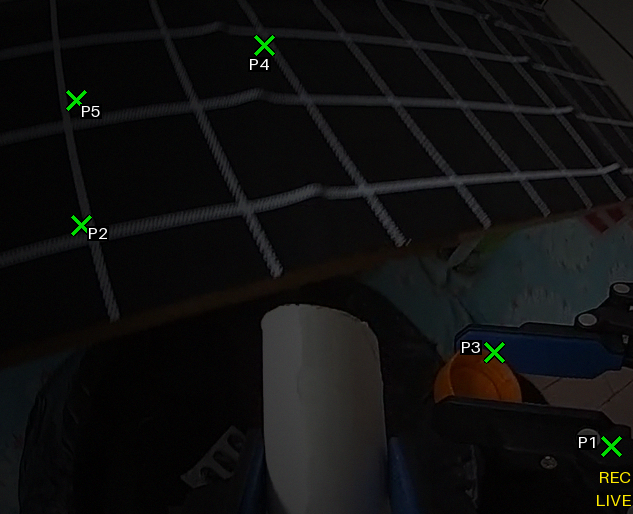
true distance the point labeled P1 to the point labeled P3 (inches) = 2
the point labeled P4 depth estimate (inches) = 8
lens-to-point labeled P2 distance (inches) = 5
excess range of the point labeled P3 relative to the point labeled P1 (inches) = 2
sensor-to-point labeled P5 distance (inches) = 6
